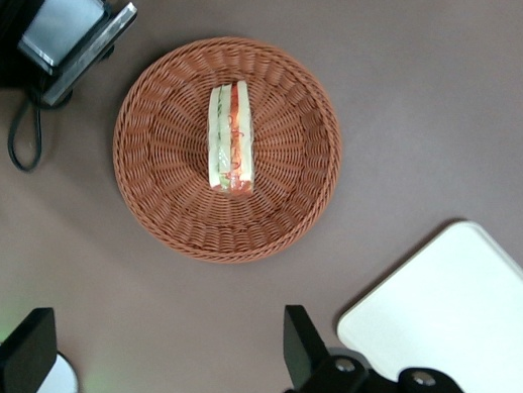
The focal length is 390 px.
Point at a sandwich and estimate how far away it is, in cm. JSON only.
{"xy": [230, 137], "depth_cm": 45.8}
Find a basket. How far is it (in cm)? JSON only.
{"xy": [169, 209], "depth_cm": 56.1}
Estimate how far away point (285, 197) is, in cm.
55.6
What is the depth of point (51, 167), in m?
0.576
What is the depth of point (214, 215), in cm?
56.9
